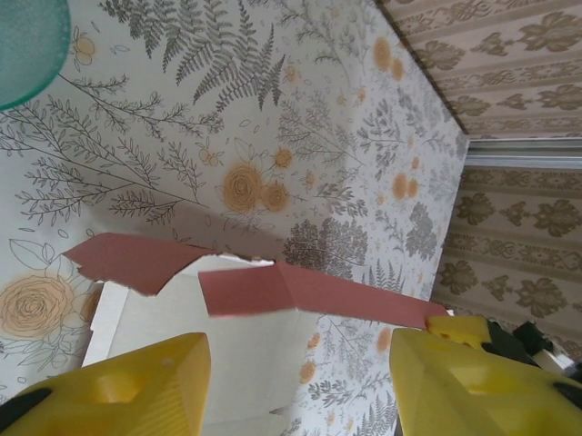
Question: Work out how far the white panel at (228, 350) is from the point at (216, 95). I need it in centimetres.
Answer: 22.9 cm

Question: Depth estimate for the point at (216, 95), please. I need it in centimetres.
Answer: 28.8 cm

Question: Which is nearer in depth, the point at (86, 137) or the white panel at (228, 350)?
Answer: The point at (86, 137)

